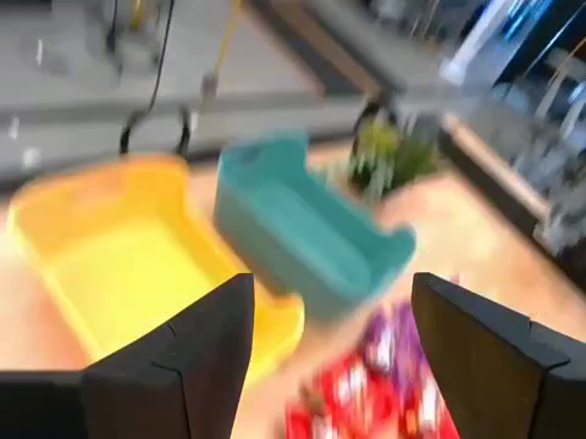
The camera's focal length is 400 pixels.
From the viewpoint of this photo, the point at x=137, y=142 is 5.2ft away.
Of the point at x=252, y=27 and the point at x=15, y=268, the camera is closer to the point at x=15, y=268.
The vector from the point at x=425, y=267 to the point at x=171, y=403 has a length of 1.6ft.
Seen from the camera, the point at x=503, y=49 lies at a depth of 11.0ft.
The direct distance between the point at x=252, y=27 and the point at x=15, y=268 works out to 8.8ft.
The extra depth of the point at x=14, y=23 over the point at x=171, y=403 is 5.8ft.
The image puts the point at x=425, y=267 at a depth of 1.7ft.
